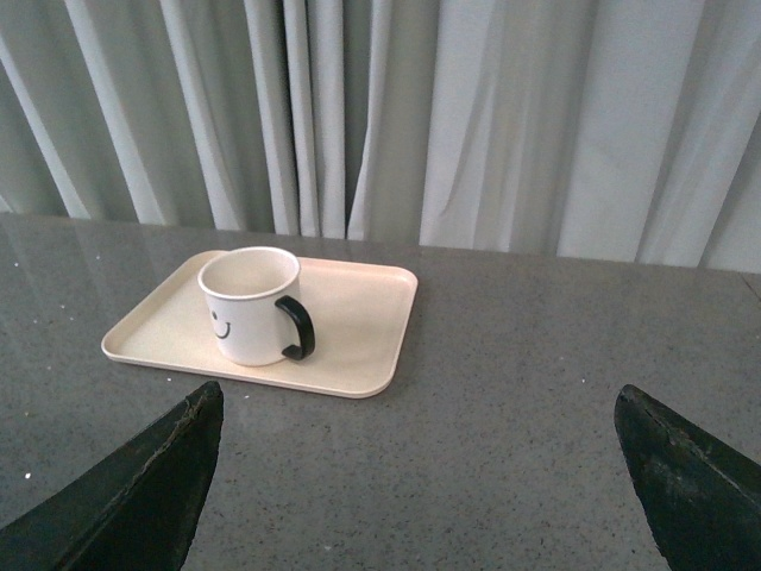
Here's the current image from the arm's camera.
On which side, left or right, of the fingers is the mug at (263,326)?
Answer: left
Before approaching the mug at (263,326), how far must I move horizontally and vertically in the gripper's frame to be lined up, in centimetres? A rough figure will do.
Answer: left: 12 cm; down: 17 cm
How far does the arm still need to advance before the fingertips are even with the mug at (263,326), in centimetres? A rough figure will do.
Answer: about 28 cm
